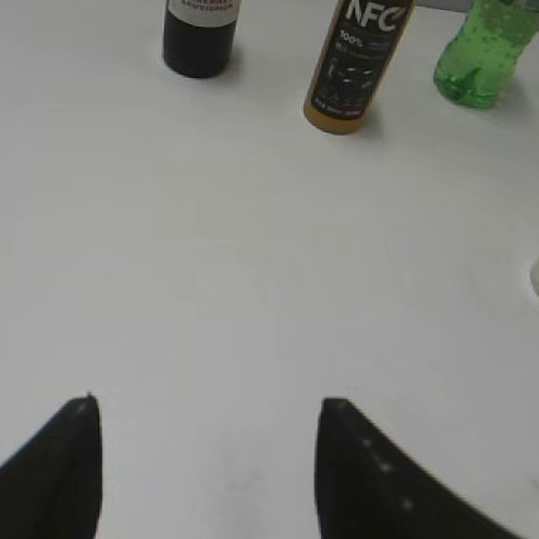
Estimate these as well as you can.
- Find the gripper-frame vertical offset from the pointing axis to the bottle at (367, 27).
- 86 mm up
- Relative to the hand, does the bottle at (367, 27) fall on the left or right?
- right
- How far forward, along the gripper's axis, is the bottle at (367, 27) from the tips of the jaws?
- 375 mm
